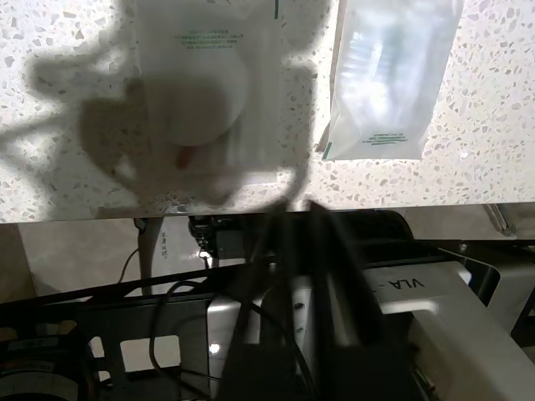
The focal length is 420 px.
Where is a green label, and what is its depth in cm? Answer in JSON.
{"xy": [199, 39], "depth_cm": 18.3}
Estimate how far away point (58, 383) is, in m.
0.347
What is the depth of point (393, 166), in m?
0.257
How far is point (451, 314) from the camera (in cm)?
38.4
